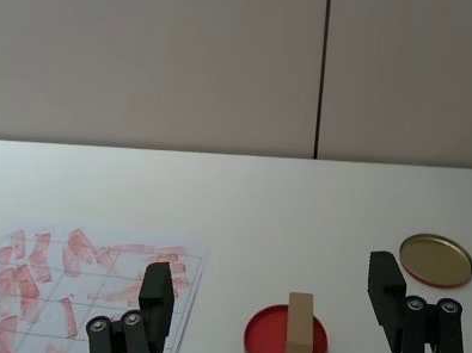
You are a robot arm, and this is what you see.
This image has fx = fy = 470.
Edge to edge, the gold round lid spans 7.1 cm.
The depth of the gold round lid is 46.7 cm.
